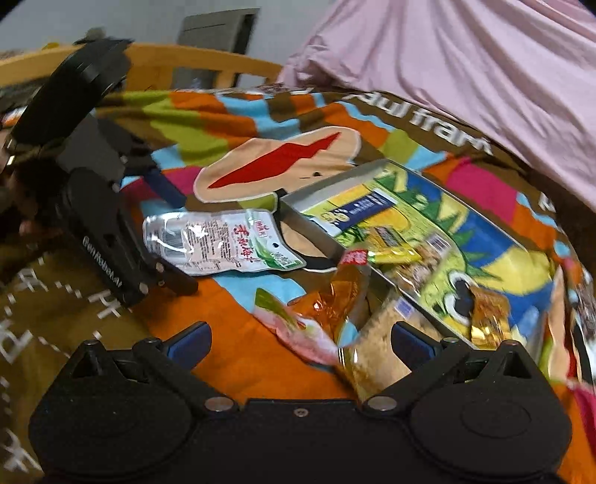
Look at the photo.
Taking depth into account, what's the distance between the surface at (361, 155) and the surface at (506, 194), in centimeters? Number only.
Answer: 29.5
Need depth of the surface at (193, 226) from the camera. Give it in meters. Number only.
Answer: 0.262
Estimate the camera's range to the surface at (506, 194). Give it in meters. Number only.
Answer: 0.413
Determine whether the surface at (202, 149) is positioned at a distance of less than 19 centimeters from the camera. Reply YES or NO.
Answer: NO.
